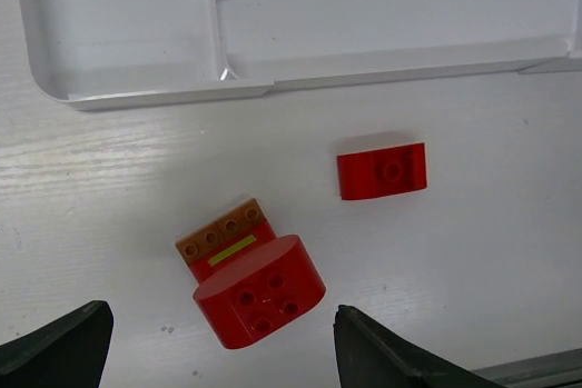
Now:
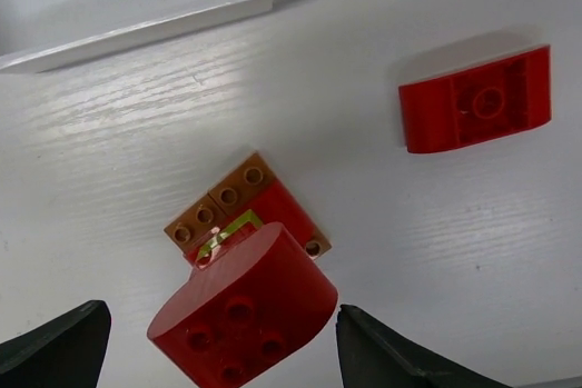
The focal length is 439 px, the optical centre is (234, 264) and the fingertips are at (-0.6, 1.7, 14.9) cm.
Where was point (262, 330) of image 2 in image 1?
[287, 296]
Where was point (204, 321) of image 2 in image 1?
[252, 284]
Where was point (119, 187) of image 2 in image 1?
[131, 205]
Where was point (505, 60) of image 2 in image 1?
[401, 147]
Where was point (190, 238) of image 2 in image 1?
[197, 253]
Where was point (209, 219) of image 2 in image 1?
[214, 241]
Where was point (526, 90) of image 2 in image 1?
[413, 166]
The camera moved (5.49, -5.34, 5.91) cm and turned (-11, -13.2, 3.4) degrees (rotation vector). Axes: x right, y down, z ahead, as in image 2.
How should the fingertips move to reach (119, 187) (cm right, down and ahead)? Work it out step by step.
Match in image 1: (131, 205)
Lens distortion: small
With the camera's turn undone = (131, 205) rotated by (11, 13.2, -3.4) degrees = (226, 122)
Parallax in x = 226 − 119 = 107 px
Pixels from centre = 226 − 234 = -8 px
Depth = (focal length × move right − pixels from centre × move ahead) / parallax = (439 × 5.49 − (-8) × 5.91) / 107 = (2410.11 − (-47.28)) / 107 = 2457.39 / 107 = 23.0 cm
Right of the camera = (x − centre x) × depth / focal length = (119 − 234) × 23.0 / 439 = -6.0 cm
Down from the camera = (y − centre y) × depth / focal length = (187 − 264) × 23.0 / 439 = -4.0 cm
Offset = (right, down, depth) − fingertips = (-6.0, -4.0, 23.0) − (-0.6, 1.7, 14.9) = (-5.4, -5.7, 8.1) cm
If I closed now, would that point be between the fingertips? no
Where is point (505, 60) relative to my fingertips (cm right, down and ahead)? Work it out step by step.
Match in image 1: (401, 147)
Lens distortion: small
With the camera's turn undone = (401, 147) rotated by (11, 13.2, -3.4) degrees = (539, 11)
Parallax in y = 11 − 60 = -49 px
Pixels from centre = 11 − 264 = -253 px
Depth = (focal length × move down − pixels from centre × move ahead) / parallax = (439 × (-5.34) − (-253) × 5.91) / (-49) = (-2344.26 − (-1495.23)) / (-49) = -849.03 / (-49) = 17.3 cm
Right of the camera ≈ 10.8 cm
Down from the camera ≈ -8.2 cm
Offset = (right, down, depth) − fingertips = (10.8, -8.2, 17.3) − (-0.6, 1.7, 14.9) = (11.4, -9.9, 2.4) cm
If I closed now, would that point be between the fingertips? no
